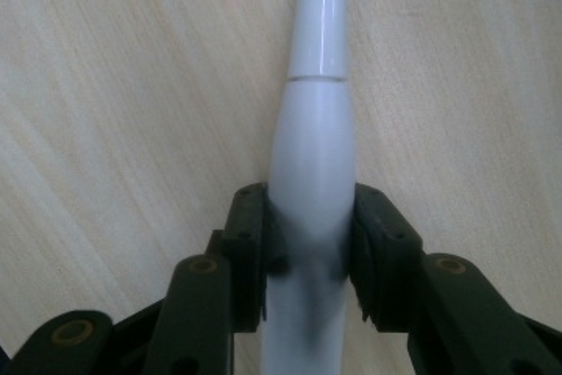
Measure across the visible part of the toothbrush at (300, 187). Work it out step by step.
Real span ~ 2.1 cm
Edges: (268, 186), (353, 189)
Span in the image = sqrt((353 - 268)**2 + (189 - 186)**2) = 85 px
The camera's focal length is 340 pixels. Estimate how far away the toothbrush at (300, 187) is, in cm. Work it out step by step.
Distance = focal length * real span / span in the image = 340 * 2.1 / 85 = 8.4 cm
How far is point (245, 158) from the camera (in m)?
0.108
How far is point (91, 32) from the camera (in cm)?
10.0
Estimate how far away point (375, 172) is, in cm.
10.9
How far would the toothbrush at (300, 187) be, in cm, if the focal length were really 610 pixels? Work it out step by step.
Distance = focal length * real span / span in the image = 610 * 2.1 / 85 = 15.1 cm
